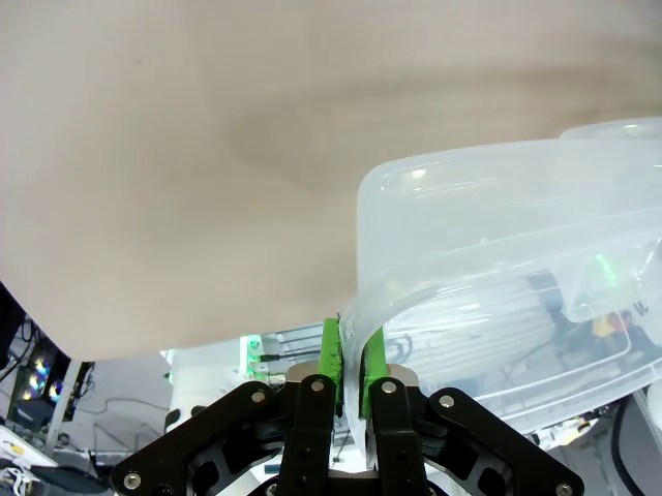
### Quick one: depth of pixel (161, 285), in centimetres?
39.0 centimetres

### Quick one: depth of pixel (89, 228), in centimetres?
33.3 centimetres

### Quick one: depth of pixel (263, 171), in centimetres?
31.7 centimetres

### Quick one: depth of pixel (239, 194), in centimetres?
33.0 centimetres

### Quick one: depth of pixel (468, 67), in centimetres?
27.1 centimetres

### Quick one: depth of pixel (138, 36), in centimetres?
23.0 centimetres

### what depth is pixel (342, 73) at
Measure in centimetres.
27.0 centimetres

